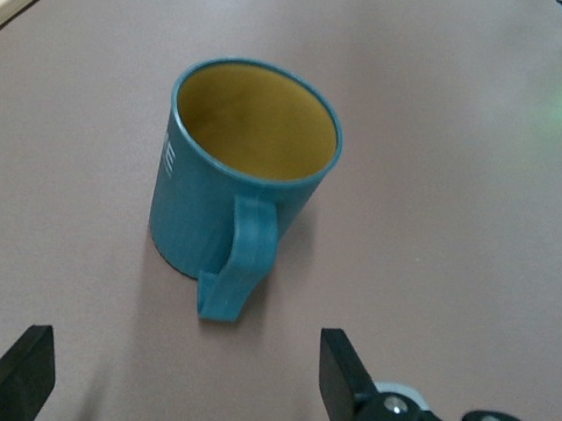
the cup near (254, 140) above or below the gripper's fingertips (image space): above
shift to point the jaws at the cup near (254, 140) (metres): right 0.030, up 0.068
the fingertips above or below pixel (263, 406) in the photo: above
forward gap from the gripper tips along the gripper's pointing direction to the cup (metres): 0.094
